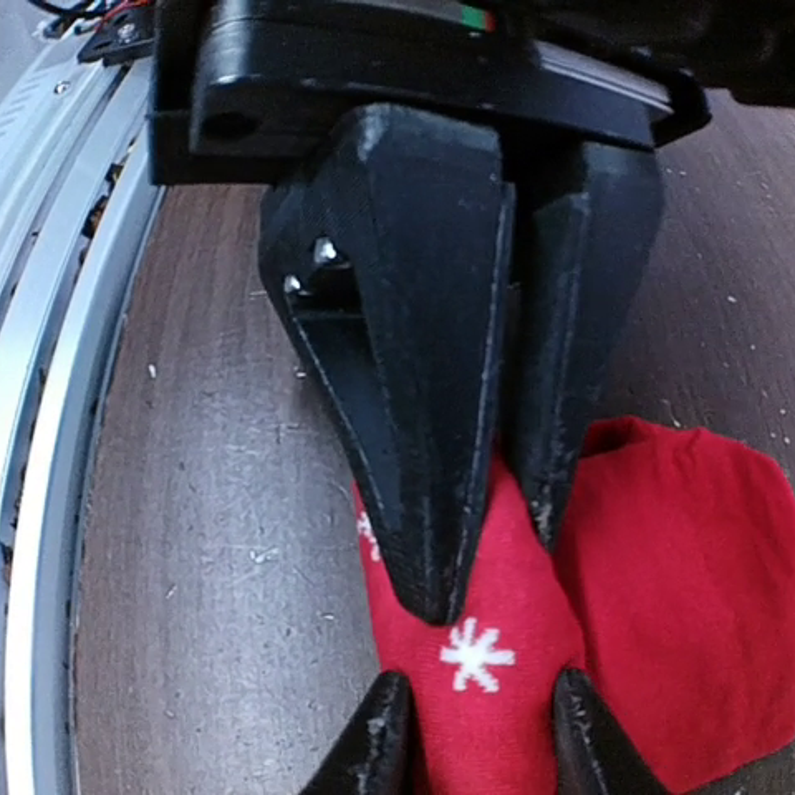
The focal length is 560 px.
Question: How far laterally do the gripper fingers have to travel to be aligned with the red cloth at (676, 592)? Answer in inches.
Answer: Taken left-right from the claw, the red cloth at (676, 592) is located 1.6 inches to the right.

Question: Would moving the gripper 1.6 inches in its pointing direction leave it still before the red cloth at (676, 592)?
Answer: No.

